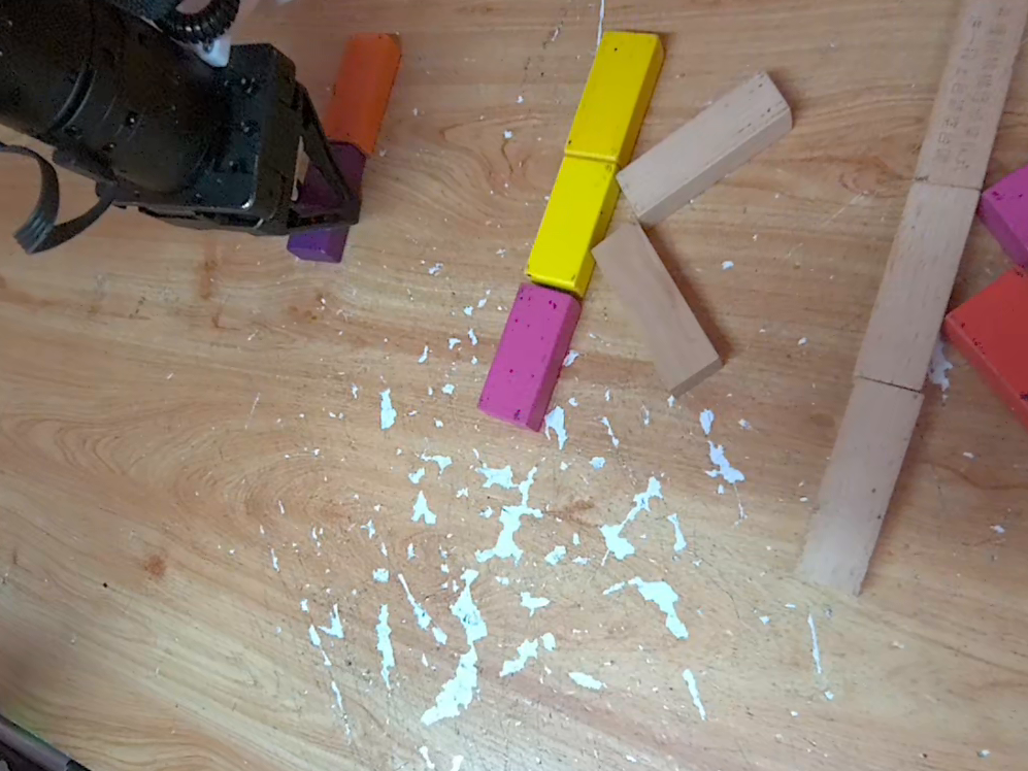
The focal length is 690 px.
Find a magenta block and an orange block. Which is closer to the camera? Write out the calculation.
Magenta block: at (542, 316), depth ≈ 32.4 cm
Orange block: at (370, 63), depth ≈ 39.2 cm
Comparison: 32.4 < 39.2
Answer: magenta block
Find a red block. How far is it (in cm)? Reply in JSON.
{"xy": [1023, 342], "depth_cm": 24.9}
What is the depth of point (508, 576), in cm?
32.6
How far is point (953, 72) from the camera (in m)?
0.274
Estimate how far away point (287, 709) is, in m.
0.360
